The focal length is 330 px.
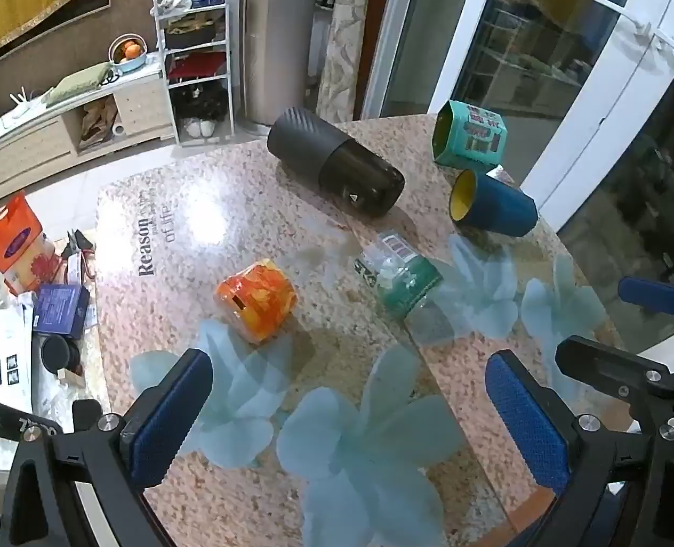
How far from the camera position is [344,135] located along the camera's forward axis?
1.281 ft

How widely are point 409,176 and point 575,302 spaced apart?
1.061 feet

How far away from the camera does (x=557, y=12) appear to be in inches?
52.91

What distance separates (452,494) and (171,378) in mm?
305

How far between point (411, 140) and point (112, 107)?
176.5cm

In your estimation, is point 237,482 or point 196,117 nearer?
point 237,482

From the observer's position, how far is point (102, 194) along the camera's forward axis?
39.0 cm

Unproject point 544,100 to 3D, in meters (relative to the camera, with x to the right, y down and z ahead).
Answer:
(1.767, -1.471, 2.104)

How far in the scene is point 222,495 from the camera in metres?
0.24

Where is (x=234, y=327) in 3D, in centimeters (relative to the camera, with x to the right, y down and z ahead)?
(-10.7, 5.7, 32.8)

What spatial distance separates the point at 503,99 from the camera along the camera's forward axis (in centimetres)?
203.3

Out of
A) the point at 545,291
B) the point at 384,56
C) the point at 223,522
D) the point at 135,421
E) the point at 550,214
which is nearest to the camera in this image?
the point at 135,421

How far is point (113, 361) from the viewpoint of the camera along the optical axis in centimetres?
28.6

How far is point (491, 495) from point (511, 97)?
2684 mm

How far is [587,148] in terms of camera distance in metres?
0.58

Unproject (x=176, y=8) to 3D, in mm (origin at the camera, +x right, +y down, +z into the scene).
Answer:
(-699, -1097, 909)

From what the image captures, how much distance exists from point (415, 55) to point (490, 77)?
30.68 inches

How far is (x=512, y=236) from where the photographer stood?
1.442 feet

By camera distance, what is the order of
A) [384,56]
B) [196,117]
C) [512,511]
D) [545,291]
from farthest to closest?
[196,117] > [384,56] > [545,291] > [512,511]

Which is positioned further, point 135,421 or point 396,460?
point 396,460

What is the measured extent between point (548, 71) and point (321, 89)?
1.94 metres

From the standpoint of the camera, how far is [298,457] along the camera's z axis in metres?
0.27

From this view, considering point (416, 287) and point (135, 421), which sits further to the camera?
point (416, 287)
